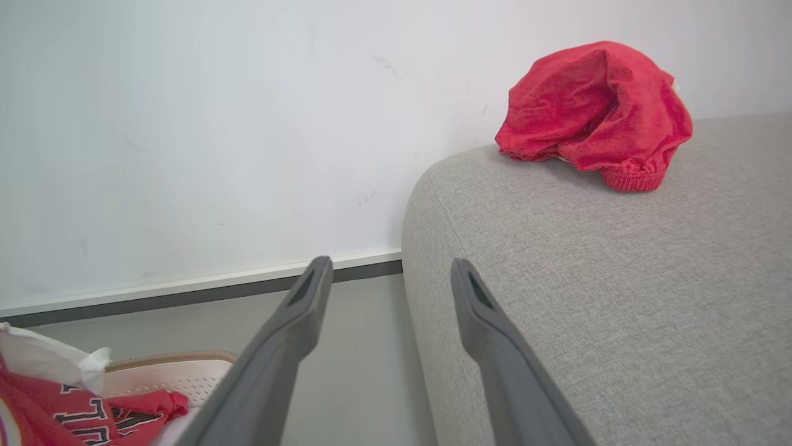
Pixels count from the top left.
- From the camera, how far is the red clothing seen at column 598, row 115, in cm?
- about 25.7cm
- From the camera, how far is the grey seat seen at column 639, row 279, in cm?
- about 18.8cm
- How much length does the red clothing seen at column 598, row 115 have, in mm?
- about 158mm
